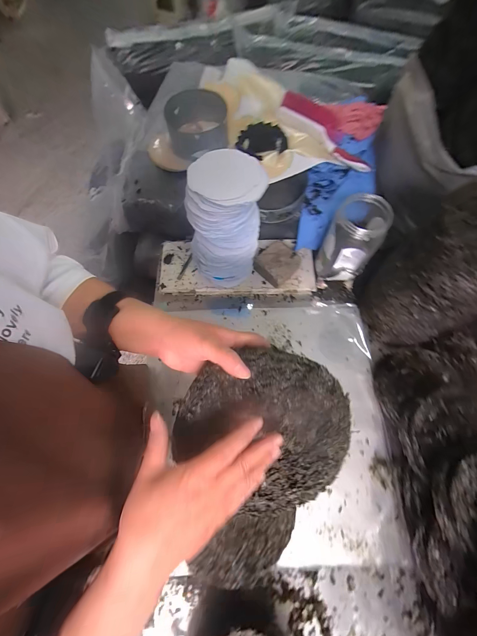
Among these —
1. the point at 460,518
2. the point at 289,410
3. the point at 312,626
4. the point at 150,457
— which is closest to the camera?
the point at 150,457

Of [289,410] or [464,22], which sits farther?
[464,22]

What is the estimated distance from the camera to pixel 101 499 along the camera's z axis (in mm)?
216

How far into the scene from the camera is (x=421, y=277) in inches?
18.05

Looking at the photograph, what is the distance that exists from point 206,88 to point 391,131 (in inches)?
22.32

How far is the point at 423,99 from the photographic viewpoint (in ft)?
1.969

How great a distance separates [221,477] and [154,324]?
0.164 meters

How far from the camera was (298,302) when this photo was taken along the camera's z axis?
727mm

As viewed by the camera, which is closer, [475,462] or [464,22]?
[475,462]

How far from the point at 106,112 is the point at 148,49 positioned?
0.254 meters

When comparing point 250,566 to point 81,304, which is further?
point 250,566

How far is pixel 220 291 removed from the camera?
0.731 metres

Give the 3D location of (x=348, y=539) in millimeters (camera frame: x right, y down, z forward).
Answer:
(228, 459, 524)

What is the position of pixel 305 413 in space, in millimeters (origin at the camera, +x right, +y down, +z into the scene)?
(75, 107, 283)

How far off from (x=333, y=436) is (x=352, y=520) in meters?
0.409

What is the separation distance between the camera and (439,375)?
605 millimetres

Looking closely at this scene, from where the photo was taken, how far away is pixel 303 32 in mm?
972

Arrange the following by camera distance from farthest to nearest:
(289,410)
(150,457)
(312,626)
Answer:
(312,626) > (289,410) > (150,457)

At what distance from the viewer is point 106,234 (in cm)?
66.8

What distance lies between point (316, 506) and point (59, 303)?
0.625 m

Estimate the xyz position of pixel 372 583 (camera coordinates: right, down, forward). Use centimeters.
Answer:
(27.4, 54.1, 51.5)

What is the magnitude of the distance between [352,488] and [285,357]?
487mm

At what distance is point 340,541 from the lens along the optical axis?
0.524 metres
